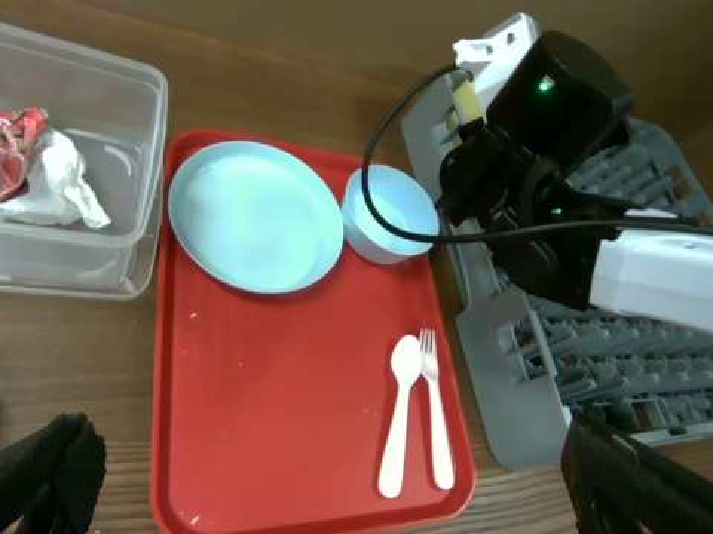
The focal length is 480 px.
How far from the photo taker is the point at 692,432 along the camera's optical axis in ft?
1.652

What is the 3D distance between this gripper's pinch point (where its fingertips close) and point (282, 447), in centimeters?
34.2

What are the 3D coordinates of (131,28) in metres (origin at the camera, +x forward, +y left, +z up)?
(0.556, 0.267, 0.283)

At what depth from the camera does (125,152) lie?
47.1 cm

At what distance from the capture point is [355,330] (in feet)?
1.630

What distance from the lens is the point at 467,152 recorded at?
0.341 meters

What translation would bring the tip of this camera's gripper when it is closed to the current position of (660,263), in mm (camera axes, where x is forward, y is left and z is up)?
(185, -178, 36)

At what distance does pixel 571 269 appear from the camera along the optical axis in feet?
1.025

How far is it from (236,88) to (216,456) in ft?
1.402

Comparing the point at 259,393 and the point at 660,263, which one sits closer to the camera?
the point at 660,263

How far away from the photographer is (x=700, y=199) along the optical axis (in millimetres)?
800

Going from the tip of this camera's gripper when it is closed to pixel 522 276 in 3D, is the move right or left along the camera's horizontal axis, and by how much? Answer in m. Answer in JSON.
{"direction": "right", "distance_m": 0.115}

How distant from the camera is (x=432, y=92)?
643mm

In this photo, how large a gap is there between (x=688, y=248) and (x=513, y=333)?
0.235m

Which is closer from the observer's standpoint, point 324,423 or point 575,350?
point 324,423

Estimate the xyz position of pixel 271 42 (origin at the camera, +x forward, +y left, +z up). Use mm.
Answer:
(640, 115, 302)

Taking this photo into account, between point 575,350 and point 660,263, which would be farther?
point 575,350

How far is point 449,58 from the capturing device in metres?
0.720

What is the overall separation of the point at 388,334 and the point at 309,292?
95 millimetres

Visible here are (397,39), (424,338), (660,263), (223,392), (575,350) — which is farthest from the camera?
(397,39)

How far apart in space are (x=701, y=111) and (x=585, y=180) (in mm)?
356

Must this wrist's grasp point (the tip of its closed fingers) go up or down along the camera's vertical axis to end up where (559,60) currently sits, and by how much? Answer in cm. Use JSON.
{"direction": "up", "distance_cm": 15.4}

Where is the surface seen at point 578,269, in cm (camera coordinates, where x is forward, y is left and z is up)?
(31.0, -14.0, -0.1)

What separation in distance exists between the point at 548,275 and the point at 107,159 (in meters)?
0.411

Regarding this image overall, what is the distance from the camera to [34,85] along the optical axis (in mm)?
411

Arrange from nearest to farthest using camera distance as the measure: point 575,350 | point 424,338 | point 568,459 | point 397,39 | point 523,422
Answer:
point 568,459
point 523,422
point 424,338
point 575,350
point 397,39

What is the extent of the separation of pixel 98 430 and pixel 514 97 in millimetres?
378
